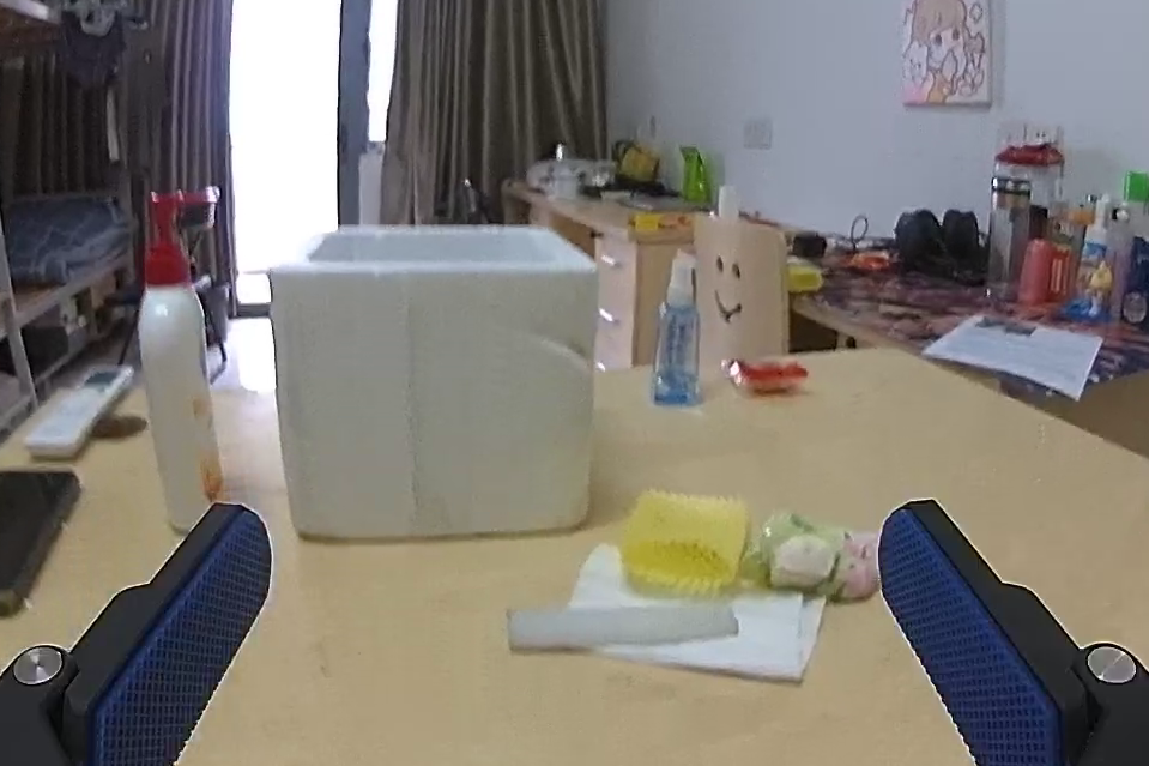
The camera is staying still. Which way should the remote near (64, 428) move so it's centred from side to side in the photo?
Right
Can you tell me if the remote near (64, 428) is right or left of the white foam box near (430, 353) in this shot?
Left
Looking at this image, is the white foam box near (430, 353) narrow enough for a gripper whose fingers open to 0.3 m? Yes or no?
Yes
